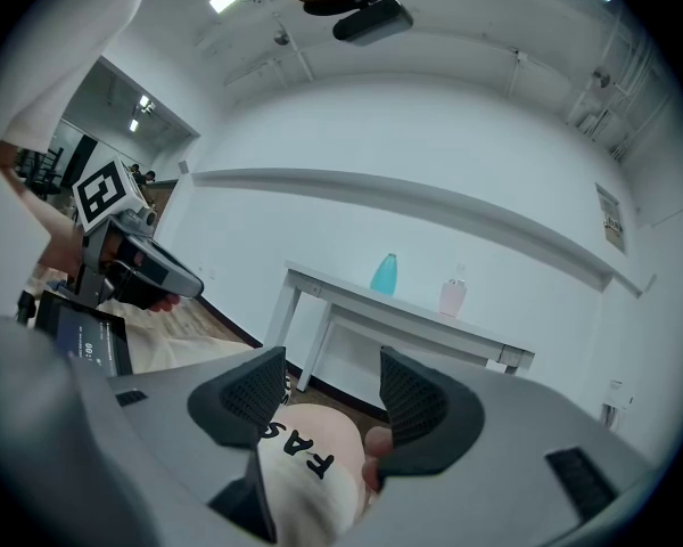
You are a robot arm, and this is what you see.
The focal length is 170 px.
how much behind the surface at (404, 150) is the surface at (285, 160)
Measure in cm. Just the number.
28.6
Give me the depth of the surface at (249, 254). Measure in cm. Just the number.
139.4
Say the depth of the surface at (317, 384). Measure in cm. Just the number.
106.7
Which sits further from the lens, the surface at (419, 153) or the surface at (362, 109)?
surface at (362, 109)
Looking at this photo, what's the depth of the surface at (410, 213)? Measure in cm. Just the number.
108.0
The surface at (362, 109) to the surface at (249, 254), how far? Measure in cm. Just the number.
163.5
